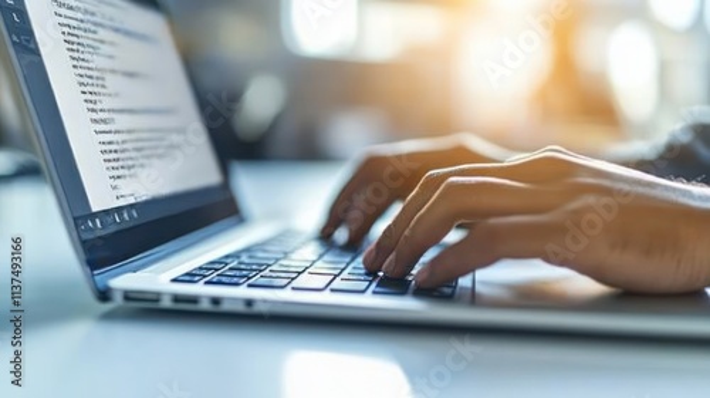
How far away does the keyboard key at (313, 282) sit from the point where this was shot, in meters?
approx. 0.45 metres
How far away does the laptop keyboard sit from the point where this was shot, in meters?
approx. 0.47 metres
